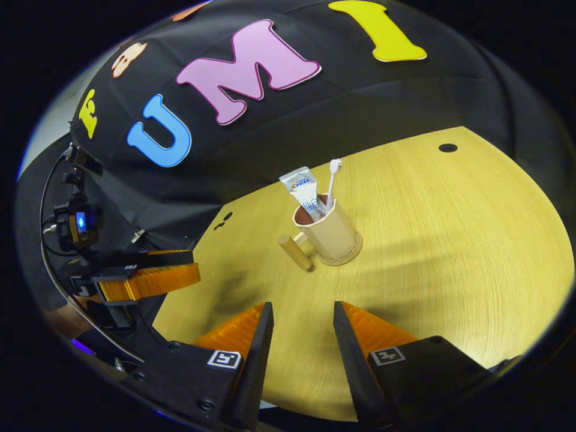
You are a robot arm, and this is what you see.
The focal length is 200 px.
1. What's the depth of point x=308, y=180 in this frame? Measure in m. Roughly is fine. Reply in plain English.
The camera is separated from point x=308, y=180 by 0.29 m.
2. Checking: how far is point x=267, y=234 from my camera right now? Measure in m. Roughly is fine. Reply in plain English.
In this image, the depth of point x=267, y=234 is roughly 0.50 m.
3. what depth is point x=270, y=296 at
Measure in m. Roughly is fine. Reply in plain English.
The distance from the camera to point x=270, y=296 is 0.34 m.
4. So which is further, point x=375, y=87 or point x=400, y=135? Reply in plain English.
Seen from the camera, of point x=375, y=87 and point x=400, y=135 the further one is point x=400, y=135.
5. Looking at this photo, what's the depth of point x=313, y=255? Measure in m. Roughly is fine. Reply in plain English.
Point x=313, y=255 has a depth from the camera of 0.36 m.
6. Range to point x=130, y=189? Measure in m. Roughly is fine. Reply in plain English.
In this image, the depth of point x=130, y=189 is roughly 0.82 m.
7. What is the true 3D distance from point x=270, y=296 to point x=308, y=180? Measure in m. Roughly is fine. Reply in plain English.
Measured in 3D, the distance from point x=270, y=296 to point x=308, y=180 is 0.25 m.
